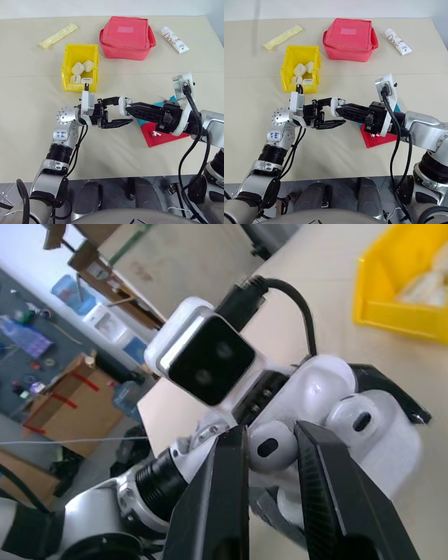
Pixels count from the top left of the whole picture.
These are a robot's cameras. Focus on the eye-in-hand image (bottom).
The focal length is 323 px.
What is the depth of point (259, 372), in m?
0.20
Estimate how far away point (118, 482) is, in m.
0.30
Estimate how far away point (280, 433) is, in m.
0.10
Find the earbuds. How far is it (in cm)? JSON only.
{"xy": [272, 445], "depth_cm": 9.9}
